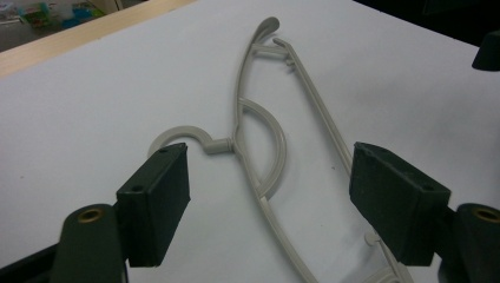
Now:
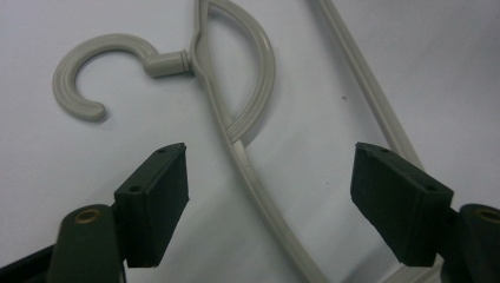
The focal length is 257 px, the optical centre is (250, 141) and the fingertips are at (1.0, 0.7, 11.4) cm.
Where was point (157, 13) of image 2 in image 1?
[210, 111]
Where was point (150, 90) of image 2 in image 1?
[206, 162]
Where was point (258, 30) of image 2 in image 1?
[274, 120]
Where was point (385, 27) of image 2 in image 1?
[362, 117]
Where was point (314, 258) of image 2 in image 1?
[311, 271]
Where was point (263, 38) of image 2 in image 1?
[277, 125]
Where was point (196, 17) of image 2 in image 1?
[235, 115]
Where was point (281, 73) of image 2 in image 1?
[290, 153]
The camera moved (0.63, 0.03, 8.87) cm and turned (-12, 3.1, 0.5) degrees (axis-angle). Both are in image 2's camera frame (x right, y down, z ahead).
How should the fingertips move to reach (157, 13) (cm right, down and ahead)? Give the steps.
Match in image 1: (210, 111)
Lens distortion: small
Without the rotation = (210, 111) rotated by (12, -3.1, -0.5) degrees = (193, 54)
Disparity in y = 54 - 13 = 41 px
Pixels from centre = 54 - 141 = -87 px
Depth = (focal length * move down - pixels from centre * move ahead) / disparity = (257 * 0.03 - (-87) * 8.87) / 41 = (7.71 - (-771.69)) / 41 = 779.4 / 41 = 19.0 cm
Right of the camera = (x - centre x) * depth / focal length = (157 - 250) * 19.0 / 257 = -6.9 cm
Down from the camera = (y - centre y) * depth / focal length = (13 - 141) * 19.0 / 257 = -9.5 cm
From the fingertips = (right, down, depth) - fingertips = (-6.9, -9.5, 19.0) - (1.0, 0.7, 11.4) = (-7.9, -10.2, 7.6) cm
Is that point where the fingertips would close? no
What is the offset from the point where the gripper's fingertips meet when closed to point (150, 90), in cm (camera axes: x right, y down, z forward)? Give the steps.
Match in image 1: (206, 162)
Lens distortion: small
Without the rotation = (206, 162) rotated by (12, -3.1, -0.5) degrees = (191, 108)
Disparity in x = 191 - 150 = 41 px
Pixels from centre = 191 - 250 = -59 px
Depth = (focal length * move right - pixels from centre * move ahead) / disparity = (257 * 0.63 - (-59) * 8.87) / 41 = (161.91 - (-523.33)) / 41 = 685.24 / 41 = 16.7 cm
Right of the camera = (x - centre x) * depth / focal length = (150 - 250) * 16.7 / 257 = -6.5 cm
Down from the camera = (y - centre y) * depth / focal length = (90 - 141) * 16.7 / 257 = -3.3 cm
From the fingertips = (right, down, depth) - fingertips = (-6.5, -3.3, 16.7) - (1.0, 0.7, 11.4) = (-7.5, -4.0, 5.3) cm
Is that point where the fingertips would close? no
